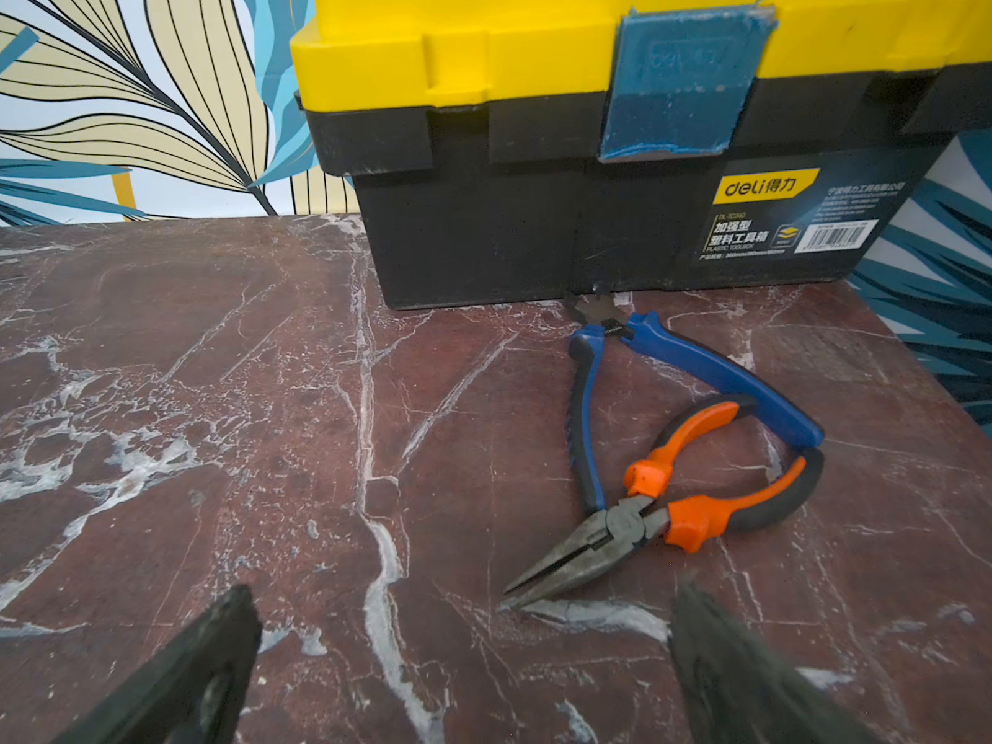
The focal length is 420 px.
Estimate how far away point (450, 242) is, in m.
0.26
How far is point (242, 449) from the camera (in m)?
0.24
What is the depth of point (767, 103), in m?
0.20
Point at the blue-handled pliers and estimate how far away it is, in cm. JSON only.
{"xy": [681, 359], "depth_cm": 24.5}
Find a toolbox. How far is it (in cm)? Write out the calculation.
Location: (584, 192)
Opposite edges: (317, 155), (940, 155)
Size in pixels = 940 − 317 = 623 px
Physical size ≈ 33.7 cm
Depth = focal length × physical size ÷ size in pixels = 420 × 33.7 ÷ 623 = 22.7 cm
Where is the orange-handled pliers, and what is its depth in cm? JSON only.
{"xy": [712, 508], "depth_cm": 17.8}
